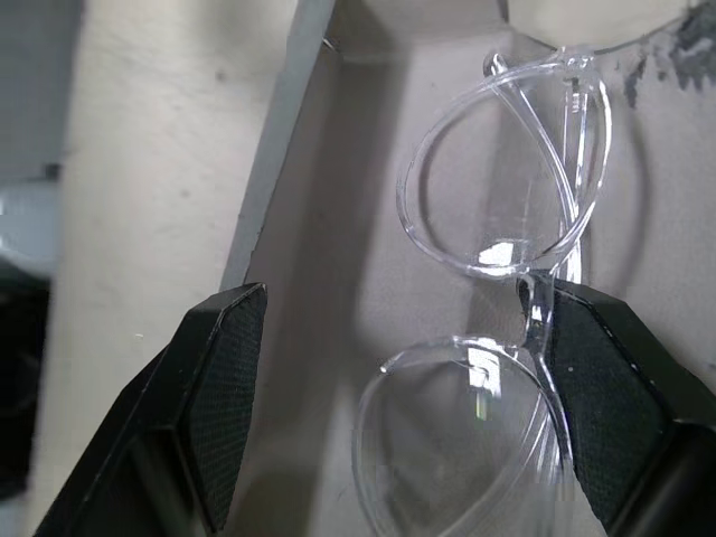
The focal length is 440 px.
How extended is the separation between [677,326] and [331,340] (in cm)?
8.0

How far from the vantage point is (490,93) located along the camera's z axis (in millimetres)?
111

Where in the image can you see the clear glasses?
(502, 213)

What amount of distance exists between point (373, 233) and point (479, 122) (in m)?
0.040

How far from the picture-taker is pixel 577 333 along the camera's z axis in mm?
81

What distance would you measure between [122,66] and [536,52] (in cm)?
14.6

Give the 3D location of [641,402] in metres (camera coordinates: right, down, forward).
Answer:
(0.042, 0.019, 0.064)

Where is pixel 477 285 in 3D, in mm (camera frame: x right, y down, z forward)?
(31, 4, 108)

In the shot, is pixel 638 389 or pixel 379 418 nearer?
pixel 638 389

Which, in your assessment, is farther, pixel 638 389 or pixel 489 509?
pixel 489 509

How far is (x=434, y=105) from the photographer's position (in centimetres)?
12.3

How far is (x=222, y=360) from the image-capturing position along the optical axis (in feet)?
0.241

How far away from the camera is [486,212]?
0.112 meters

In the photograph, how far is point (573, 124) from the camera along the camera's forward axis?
0.104 meters

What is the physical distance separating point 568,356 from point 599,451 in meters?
0.017

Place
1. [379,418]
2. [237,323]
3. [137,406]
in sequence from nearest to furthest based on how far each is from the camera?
1. [137,406]
2. [237,323]
3. [379,418]

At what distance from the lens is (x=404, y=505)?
0.105 m

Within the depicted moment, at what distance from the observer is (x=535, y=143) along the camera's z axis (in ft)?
0.356
